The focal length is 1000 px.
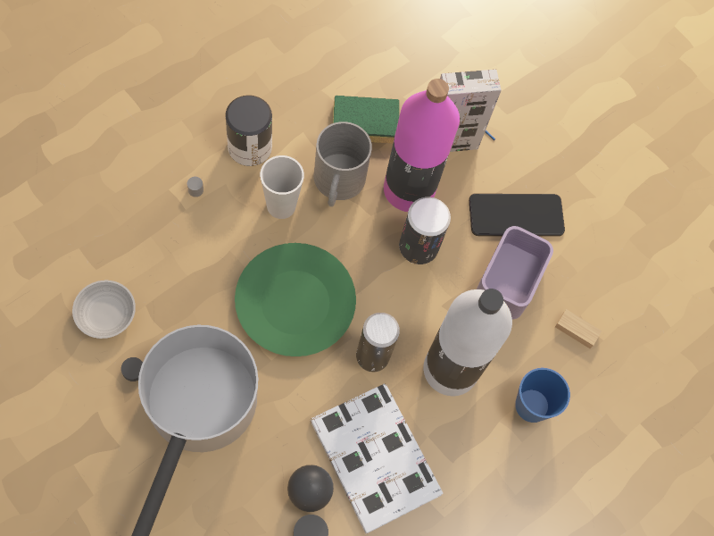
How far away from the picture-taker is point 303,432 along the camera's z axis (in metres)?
1.505

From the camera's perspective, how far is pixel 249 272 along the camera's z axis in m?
1.577

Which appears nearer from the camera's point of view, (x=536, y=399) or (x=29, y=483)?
(x=29, y=483)

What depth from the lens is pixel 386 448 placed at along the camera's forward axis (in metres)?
1.490

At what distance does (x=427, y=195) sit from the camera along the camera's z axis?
5.292 ft

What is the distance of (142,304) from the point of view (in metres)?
1.562

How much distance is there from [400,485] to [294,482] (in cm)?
16.2

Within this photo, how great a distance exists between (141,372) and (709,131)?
1.069 meters

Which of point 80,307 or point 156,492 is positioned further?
point 80,307

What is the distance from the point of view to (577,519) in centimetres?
148.9

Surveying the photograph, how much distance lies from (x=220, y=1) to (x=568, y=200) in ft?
2.340

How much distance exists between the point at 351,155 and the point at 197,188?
10.41 inches

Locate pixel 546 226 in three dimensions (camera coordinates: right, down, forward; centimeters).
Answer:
(31.6, -6.9, 166.2)

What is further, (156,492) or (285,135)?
(285,135)

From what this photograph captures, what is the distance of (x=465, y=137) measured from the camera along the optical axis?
1.668m

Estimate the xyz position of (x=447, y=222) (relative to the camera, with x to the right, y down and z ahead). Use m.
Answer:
(0.138, -0.069, 1.523)

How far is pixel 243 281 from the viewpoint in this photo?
5.148 feet

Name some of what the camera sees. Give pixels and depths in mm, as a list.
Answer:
- can (249,129): 1569 mm
- bowl (103,309): 1549 mm
